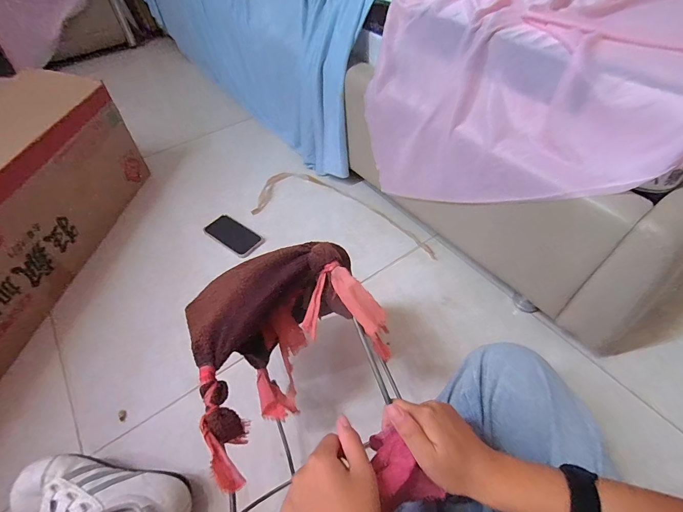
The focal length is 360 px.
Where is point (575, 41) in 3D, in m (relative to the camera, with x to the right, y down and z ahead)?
(0.338, -0.310, 0.512)

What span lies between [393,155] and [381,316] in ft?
1.58

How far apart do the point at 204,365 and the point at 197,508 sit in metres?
0.31

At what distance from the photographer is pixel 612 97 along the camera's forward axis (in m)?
0.48

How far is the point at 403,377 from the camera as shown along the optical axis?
26.04 inches

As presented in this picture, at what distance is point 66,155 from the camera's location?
2.562ft

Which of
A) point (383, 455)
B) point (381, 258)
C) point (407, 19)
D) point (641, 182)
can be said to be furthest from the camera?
point (381, 258)

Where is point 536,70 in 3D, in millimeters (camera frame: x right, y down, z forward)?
(293, -279, 535)

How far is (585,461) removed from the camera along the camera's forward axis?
397 mm

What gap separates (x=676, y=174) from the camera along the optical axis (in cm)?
48.6

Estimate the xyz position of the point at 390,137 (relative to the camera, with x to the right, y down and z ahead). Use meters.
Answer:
(0.106, -0.253, 0.762)

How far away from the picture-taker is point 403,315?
786mm

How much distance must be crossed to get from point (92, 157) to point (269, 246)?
1.569 feet

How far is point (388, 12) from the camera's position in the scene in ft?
2.27

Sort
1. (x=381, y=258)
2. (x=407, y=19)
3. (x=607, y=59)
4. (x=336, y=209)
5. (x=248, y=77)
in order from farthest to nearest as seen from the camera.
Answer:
(x=248, y=77) > (x=336, y=209) > (x=381, y=258) > (x=407, y=19) > (x=607, y=59)

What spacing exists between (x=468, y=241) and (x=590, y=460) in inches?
17.43

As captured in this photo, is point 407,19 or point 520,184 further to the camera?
point 407,19

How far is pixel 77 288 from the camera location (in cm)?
80.5

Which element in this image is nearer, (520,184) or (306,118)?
(520,184)

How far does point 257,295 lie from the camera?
42.4 centimetres

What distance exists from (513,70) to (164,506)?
81.2 centimetres

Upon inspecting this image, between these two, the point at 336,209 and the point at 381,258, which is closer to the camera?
the point at 381,258

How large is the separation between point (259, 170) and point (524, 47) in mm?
842
